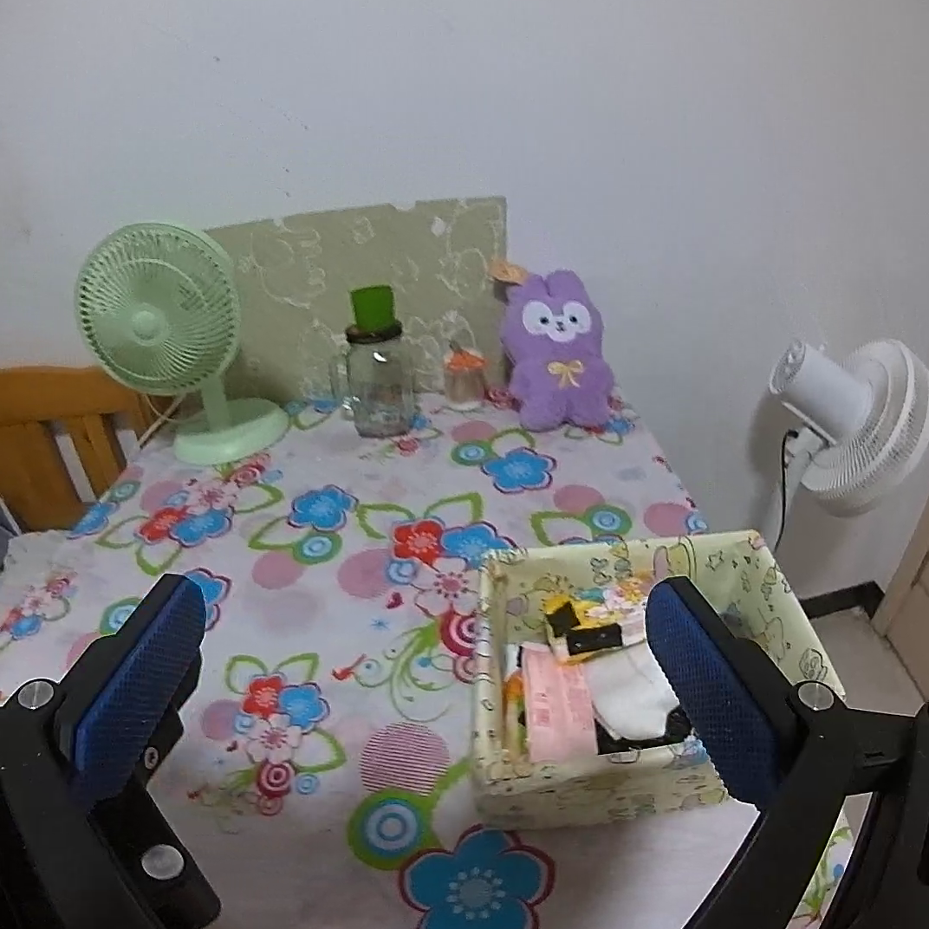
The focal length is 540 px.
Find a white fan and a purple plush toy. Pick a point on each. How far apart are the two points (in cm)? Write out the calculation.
White fan: at (868, 407), depth ≈ 57.5 cm
Purple plush toy: at (550, 333), depth ≈ 65.4 cm
Offset across the image ≈ 49.3 cm
Depth offset = 65.4 - 57.5 = 7.9 cm
Distance = √(offset across the image² + depth offset²) = √(49.3² + 7.9²) = 49.9 cm
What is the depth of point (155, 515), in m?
0.564
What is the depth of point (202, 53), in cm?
57.4
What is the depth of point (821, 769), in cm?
4.6
